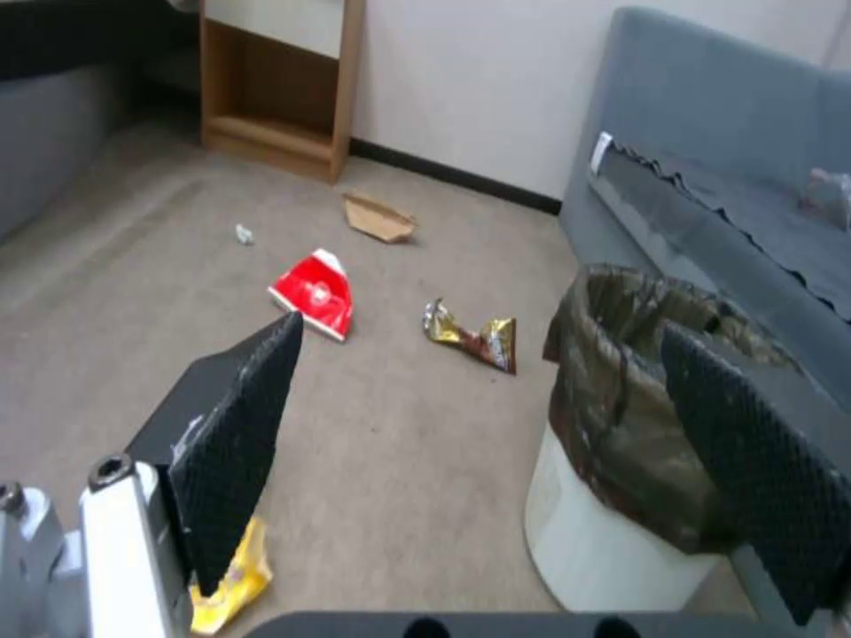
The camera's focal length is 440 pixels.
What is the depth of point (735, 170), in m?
1.385
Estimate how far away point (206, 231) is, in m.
0.919
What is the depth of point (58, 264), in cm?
71.8
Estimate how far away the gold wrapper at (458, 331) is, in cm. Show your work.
True size ≈ 17.6 cm
Opposite edges: (423, 322), (514, 346)
Size in pixels = √((514 − 423)² + (346 − 322)²) = 94 px
Distance = focal length × true size / size in pixels = 440 × 17.6 / 94 = 82.4 cm
